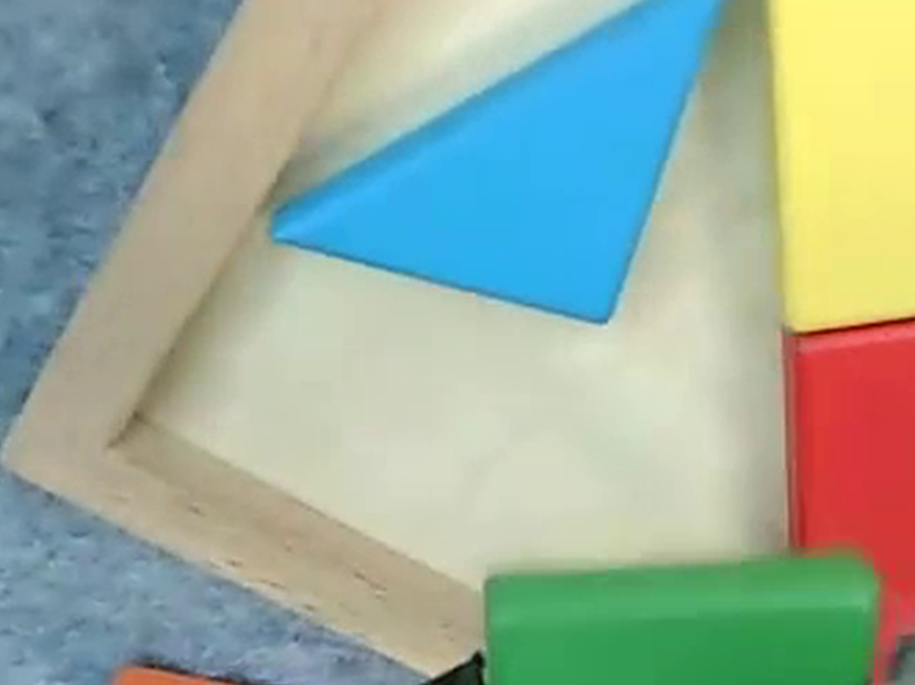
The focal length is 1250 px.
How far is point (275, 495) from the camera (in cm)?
14.4
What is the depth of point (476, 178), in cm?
11.6
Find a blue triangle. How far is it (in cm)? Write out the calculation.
Position in the image: (518, 194)
Opposite edges: (490, 85), (615, 303)
Size in the image = √((615 - 490)² + (303 - 85)²) = 251 px
True size ≈ 2.4 cm
Distance = focal length × true size / size in the image = 1250 × 2.4 / 251 = 12.0 cm
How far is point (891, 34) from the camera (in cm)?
10.9
